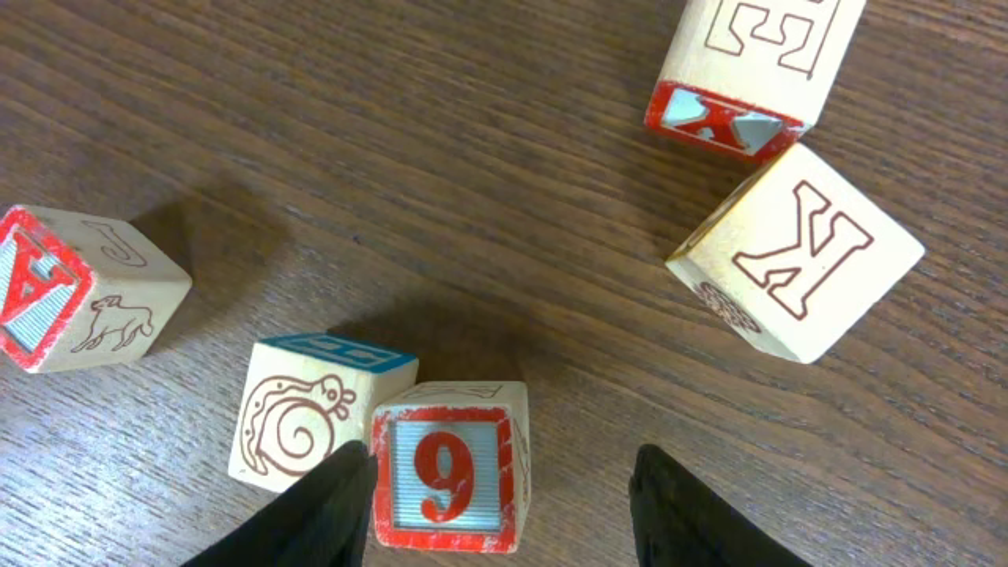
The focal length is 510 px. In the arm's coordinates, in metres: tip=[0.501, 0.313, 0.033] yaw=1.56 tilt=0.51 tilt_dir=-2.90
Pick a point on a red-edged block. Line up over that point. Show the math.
Red-edged block: pixel (449, 440)
Where the gripper would land: (502, 461)
Gap right in the picture ~ -0.011 m
Gap up in the picture ~ 0.003 m
Picture right, in the arm's axes = (cos(yaw), sin(yaw)) = (cos(1.56), sin(1.56)) = (0.011, 1.000)
Picture up, in the arm's axes = (-sin(yaw), cos(yaw)) = (-1.000, 0.011)
Move = gap right * picture right + gap up * picture up = -0.011 * (0.011, 1.000) + 0.003 * (-1.000, 0.011) = (-0.003, -0.011) m
Target = tip + move = (0.501, 0.313) + (-0.003, -0.011) = (0.498, 0.302) m
Length of the move = sqrt((-0.003)**2 + (-0.011)**2) = 0.011 m
Lined up already (within 0.02 m)? 0.011 < 0.02, so yes
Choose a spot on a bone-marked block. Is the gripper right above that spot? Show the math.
Bone-marked block: pixel (799, 252)
Where the gripper would land: (502, 461)
Gap right in the picture ~ 0.055 m
Gap up in the picture ~ 0.041 m
Picture right, in the arm's axes = (cos(yaw), sin(yaw)) = (cos(1.56), sin(1.56)) = (0.011, 1.000)
Picture up, in the arm's axes = (-sin(yaw), cos(yaw)) = (-1.000, 0.011)
Move = gap right * picture right + gap up * picture up = 0.055 * (0.011, 1.000) + 0.041 * (-1.000, 0.011) = (-0.040, 0.055) m
Target = tip + move = (0.501, 0.313) + (-0.040, 0.055) = (0.461, 0.368) m
Length of the move = sqrt((-0.040)**2 + 0.055**2) = 0.068 m
Lined up (within 0.02 m)? 0.068 >= 0.02, so no
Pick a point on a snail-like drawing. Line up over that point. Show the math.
Snail-like drawing: pixel (292, 410)
Where the gripper would land: (502, 461)
Gap right in the picture ~ -0.045 m
Gap up in the picture ~ 0.008 m
Picture right, in the arm's axes = (cos(yaw), sin(yaw)) = (cos(1.56), sin(1.56)) = (0.011, 1.000)
Picture up, in the arm's axes = (-sin(yaw), cos(yaw)) = (-1.000, 0.011)
Move = gap right * picture right + gap up * picture up = -0.045 * (0.011, 1.000) + 0.008 * (-1.000, 0.011) = (-0.008, -0.045) m
Target = tip + move = (0.501, 0.313) + (-0.008, -0.045) = (0.493, 0.268) m
Length of the move = sqrt((-0.008)**2 + (-0.045)**2) = 0.046 m
Lined up already (within 0.02 m)? 0.046 >= 0.02, so no
